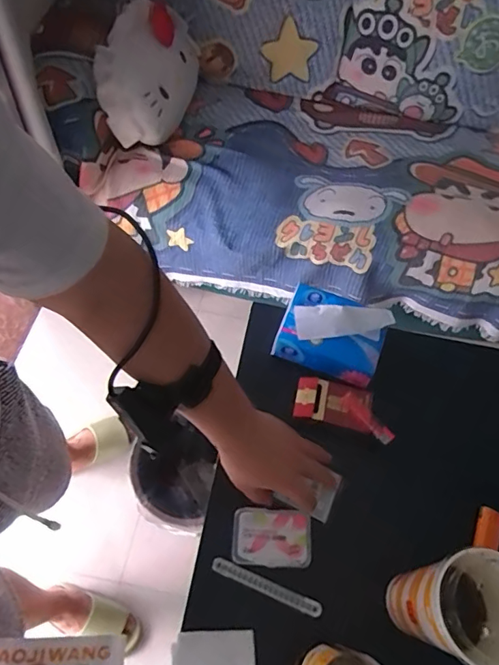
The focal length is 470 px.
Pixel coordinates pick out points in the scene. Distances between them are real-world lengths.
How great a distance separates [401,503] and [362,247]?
617 mm

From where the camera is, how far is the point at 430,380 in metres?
0.808

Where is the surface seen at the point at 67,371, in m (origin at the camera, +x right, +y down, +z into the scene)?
(-0.501, 0.107, 1.301)

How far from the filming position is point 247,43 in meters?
1.360

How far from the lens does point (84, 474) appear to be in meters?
1.240

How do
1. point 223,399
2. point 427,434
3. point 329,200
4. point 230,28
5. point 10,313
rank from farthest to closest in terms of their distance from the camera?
point 10,313 → point 230,28 → point 329,200 → point 427,434 → point 223,399

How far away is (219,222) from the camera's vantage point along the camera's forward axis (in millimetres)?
1224

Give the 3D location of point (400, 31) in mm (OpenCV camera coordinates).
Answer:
(412, -821, 1286)

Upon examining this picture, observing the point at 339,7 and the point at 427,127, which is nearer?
the point at 339,7

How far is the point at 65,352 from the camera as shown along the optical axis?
1312 millimetres

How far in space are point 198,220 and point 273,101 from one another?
1.681 ft

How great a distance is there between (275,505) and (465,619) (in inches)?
8.90

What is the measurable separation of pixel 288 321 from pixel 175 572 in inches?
33.36

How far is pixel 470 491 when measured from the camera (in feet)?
2.554

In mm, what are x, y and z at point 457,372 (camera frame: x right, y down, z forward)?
(343, 65, 780)

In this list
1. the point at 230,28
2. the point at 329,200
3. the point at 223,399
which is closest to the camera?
the point at 223,399

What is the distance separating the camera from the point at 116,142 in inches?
46.59

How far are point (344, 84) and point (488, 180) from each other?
0.516 meters

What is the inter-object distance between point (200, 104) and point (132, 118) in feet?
1.073

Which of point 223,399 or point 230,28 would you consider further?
point 230,28

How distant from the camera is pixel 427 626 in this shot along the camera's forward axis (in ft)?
1.365

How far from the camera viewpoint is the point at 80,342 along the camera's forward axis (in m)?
1.323
